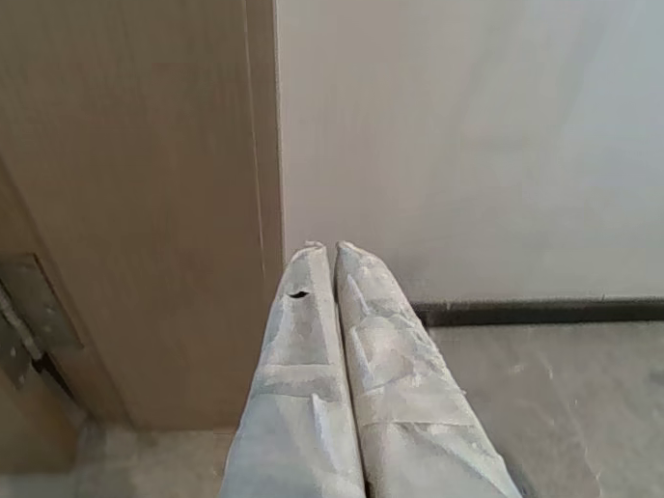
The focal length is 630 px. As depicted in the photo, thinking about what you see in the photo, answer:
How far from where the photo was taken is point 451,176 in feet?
2.247

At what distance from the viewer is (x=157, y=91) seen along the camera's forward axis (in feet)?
1.262

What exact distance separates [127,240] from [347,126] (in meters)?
0.248

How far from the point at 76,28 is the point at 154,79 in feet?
0.167

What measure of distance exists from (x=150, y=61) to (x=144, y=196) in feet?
0.373

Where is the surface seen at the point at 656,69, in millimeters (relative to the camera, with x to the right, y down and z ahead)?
(287, -158, 600)

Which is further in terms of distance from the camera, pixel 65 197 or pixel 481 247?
pixel 481 247

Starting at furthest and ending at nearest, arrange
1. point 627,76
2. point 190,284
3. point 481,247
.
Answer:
point 481,247 > point 627,76 > point 190,284

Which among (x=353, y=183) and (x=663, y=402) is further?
(x=663, y=402)

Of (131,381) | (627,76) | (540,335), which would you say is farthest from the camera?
(540,335)

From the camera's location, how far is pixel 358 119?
2.022 ft

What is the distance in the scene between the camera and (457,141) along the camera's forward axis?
647 millimetres

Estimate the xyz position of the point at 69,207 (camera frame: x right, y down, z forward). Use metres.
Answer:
(-0.195, -0.030, 0.456)

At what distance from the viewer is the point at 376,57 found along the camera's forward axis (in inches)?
22.27

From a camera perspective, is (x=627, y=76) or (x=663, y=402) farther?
(x=663, y=402)

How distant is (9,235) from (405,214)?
418 mm

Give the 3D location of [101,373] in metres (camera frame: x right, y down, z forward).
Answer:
(-0.251, 0.135, 0.658)

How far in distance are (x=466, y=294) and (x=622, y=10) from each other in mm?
405

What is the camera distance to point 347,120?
61.5 cm

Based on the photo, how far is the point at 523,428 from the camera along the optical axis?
0.799m

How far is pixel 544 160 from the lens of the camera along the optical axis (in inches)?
26.59

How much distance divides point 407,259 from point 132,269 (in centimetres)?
37.7

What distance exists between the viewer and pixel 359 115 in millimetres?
612
